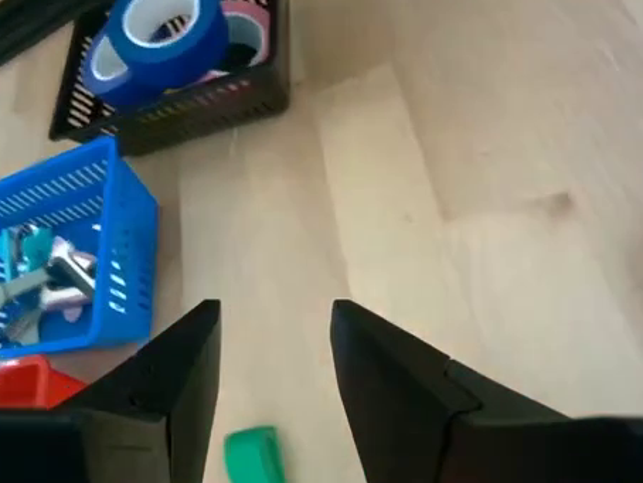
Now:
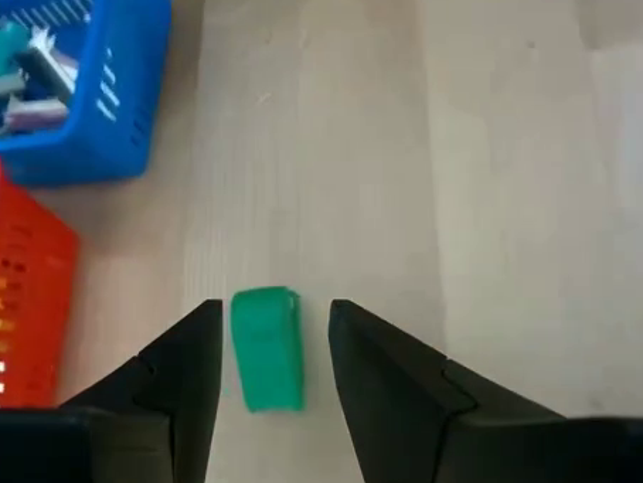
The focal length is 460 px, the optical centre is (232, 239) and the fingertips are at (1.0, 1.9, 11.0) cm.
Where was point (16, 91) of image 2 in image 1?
[46, 282]
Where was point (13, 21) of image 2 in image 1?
[39, 224]
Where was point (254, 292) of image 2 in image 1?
[239, 434]
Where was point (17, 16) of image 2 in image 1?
[41, 219]
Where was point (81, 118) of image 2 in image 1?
[101, 323]
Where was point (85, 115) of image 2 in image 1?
[104, 320]
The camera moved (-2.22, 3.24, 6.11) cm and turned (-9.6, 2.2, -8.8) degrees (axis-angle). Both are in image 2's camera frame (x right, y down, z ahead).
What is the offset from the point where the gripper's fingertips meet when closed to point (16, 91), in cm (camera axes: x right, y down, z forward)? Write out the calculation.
In image 1: (46, 282)
Lens distortion: small
Without the rotation = (46, 282) rotated by (9.6, -2.2, 8.8) degrees = (26, 174)
Disparity in y = 174 - 91 = 83 px
Pixels from centre = 174 - 239 = -65 px
Depth = (focal length * move down - pixels from centre * move ahead) / disparity = (460 * 3.24 - (-65) * 6.11) / 83 = (1490.4 - (-397.15)) / 83 = 1887.55 / 83 = 22.7 cm
Right of the camera = (x - centre x) * depth / focal length = (16 - 232) * 22.7 / 460 = -10.7 cm
Down from the camera = (y - centre y) * depth / focal length = (91 - 239) * 22.7 / 460 = -7.3 cm
Offset = (right, down, depth) - fingertips = (-10.7, -7.3, 22.7) - (1.0, 1.9, 11.0) = (-11.7, -9.2, 11.7) cm
If I closed now, would that point be between the fingertips? no
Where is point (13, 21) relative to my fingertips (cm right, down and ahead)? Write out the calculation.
In image 1: (39, 224)
Lens distortion: small
Without the rotation = (39, 224) rotated by (9.6, -2.2, 8.8) degrees = (23, 113)
Disparity in y = 113 - 21 = 92 px
Pixels from centre = 113 - 239 = -126 px
Depth = (focal length * move down - pixels from centre * move ahead) / disparity = (460 * 3.24 - (-126) * 6.11) / 92 = (1490.4 - (-769.86)) / 92 = 2260.26 / 92 = 24.6 cm
Right of the camera: about -11.8 cm
Down from the camera: about -11.8 cm
Offset = (right, down, depth) - fingertips = (-11.8, -11.8, 24.6) - (1.0, 1.9, 11.0) = (-12.8, -13.7, 13.6) cm
If I closed now, would that point be between the fingertips? no
